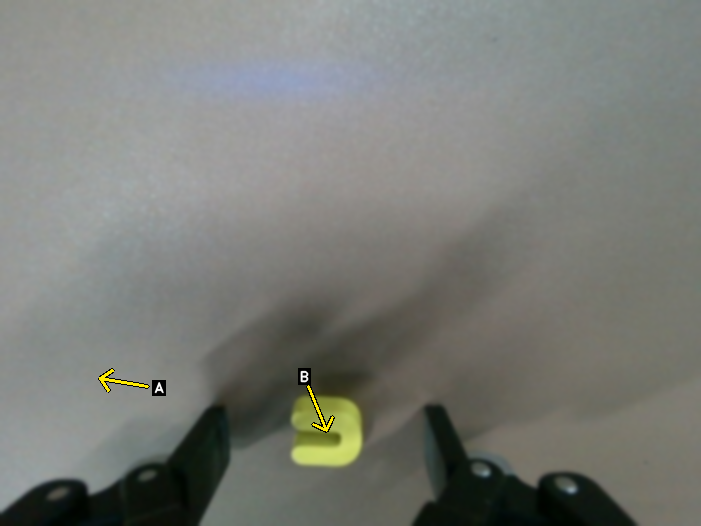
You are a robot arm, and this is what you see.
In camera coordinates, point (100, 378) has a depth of 14.8 centimetres.
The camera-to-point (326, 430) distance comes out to 14.1 centimetres.
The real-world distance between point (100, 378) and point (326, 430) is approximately 8.2 centimetres.
